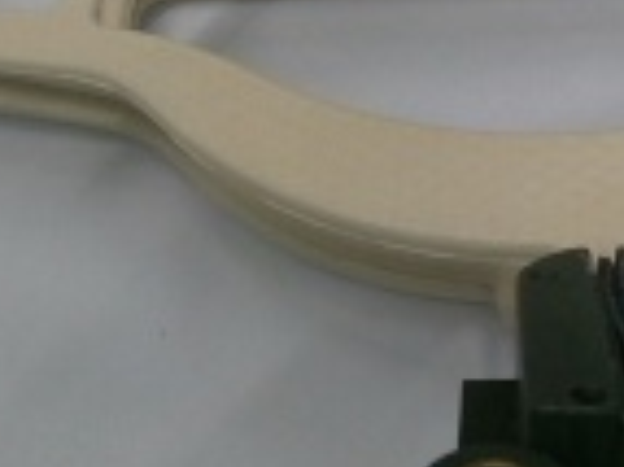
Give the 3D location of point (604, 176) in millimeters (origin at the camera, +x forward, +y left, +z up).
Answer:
(109, -35, 7)

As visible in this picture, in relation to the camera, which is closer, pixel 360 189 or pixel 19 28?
pixel 360 189

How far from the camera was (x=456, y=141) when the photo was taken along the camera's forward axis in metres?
0.116

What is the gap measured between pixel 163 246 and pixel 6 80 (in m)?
0.040

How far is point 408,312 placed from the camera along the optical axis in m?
0.149

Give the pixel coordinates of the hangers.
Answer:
[499, 163]

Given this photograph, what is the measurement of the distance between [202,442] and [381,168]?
2.23 inches

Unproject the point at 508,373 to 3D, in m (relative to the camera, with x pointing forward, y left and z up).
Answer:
(0.133, -0.028, -0.020)

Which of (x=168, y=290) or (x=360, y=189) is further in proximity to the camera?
(x=168, y=290)

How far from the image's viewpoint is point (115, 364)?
158mm

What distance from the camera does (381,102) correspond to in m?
0.168

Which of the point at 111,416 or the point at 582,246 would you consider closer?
the point at 582,246

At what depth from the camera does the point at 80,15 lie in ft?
0.584

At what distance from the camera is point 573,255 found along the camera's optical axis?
0.315 ft

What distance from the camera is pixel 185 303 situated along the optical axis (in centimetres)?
16.0

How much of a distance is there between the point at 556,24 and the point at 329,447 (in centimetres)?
8.4

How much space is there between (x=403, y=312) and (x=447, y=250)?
39 mm

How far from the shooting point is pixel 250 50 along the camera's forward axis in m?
0.179
